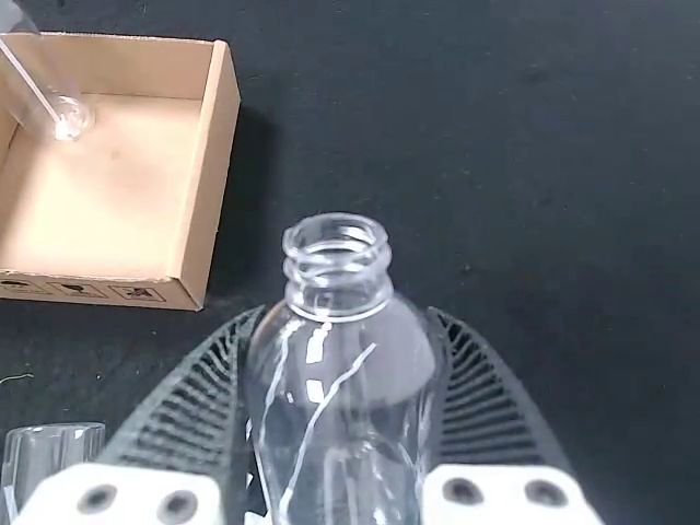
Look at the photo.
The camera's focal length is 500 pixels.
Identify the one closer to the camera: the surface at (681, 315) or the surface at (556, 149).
the surface at (681, 315)
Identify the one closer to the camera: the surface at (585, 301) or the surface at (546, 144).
the surface at (585, 301)
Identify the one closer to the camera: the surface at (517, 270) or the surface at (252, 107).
the surface at (517, 270)
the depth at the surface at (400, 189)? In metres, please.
0.322 m
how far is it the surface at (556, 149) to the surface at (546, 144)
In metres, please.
0.007 m
